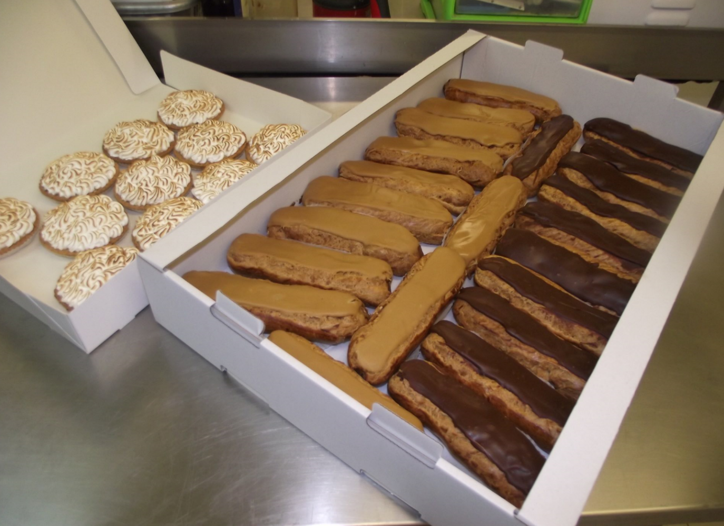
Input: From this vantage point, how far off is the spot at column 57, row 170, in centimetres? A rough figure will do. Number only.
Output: 69
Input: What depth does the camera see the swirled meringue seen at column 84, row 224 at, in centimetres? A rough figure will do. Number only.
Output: 64
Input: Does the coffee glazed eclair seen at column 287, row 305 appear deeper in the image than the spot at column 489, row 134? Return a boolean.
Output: False
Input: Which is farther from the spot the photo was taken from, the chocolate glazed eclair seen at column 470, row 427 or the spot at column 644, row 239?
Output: spot at column 644, row 239
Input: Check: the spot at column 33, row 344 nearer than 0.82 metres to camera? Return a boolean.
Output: True
